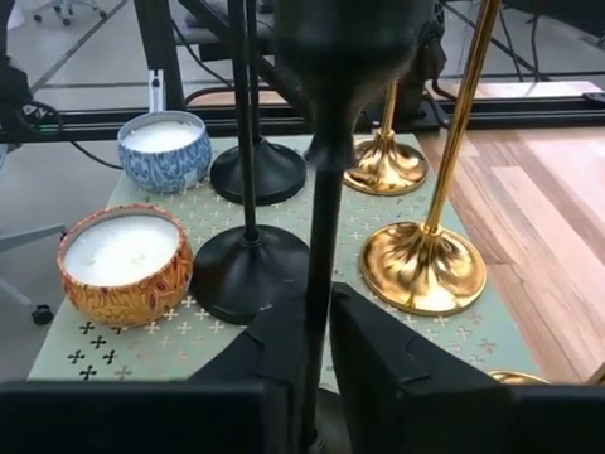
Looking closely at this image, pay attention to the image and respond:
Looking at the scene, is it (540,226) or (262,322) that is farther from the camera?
(540,226)

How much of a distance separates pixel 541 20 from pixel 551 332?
4580mm

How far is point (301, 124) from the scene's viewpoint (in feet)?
2.101

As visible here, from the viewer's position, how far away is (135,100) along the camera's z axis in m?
2.674

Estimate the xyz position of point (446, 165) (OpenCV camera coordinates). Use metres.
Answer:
(0.064, -0.027, 0.186)

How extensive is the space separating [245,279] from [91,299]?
0.071 meters

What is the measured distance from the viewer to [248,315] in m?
0.198

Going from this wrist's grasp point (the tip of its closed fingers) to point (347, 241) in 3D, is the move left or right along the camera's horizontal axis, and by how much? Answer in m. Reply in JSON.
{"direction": "right", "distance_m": 0.022}

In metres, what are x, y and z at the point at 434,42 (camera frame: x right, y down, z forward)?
(0.180, -0.254, 0.570)

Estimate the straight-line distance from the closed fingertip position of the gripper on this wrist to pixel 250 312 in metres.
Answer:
0.096

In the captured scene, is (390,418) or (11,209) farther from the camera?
(11,209)

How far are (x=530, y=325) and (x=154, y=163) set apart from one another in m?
0.355

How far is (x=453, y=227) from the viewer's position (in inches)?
10.02

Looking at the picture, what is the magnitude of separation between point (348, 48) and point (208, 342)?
0.515 feet

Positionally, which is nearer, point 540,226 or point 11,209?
point 540,226

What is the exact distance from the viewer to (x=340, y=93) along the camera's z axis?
3.01 inches

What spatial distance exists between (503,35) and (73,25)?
4011 millimetres

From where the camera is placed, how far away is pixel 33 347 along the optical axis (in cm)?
124.8

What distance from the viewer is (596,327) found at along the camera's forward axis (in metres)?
0.386

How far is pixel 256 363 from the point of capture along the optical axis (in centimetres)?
6.3

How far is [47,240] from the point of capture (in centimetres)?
161.2

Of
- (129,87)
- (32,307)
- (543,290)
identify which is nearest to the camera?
(543,290)

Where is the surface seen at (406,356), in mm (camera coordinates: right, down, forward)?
(17, 21, 67)

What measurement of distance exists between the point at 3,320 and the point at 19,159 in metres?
1.114

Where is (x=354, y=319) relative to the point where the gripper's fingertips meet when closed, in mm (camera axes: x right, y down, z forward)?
(6, -1, -28)

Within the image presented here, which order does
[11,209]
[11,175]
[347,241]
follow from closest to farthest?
[347,241] → [11,209] → [11,175]

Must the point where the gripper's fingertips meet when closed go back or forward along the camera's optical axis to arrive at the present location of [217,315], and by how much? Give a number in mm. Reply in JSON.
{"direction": "forward", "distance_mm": 91}
